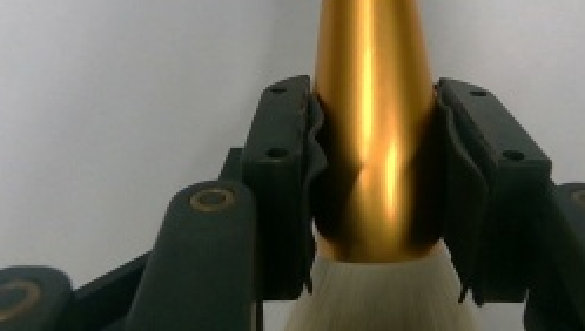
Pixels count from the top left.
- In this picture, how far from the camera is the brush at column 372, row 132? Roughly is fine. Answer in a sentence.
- I'd say 0.08 m.
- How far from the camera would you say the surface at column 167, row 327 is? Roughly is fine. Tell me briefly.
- About 0.05 m.
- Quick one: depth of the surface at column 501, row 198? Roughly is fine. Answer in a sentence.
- I'd say 0.07 m.
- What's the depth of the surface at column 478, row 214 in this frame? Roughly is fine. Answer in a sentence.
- It's 0.07 m away.
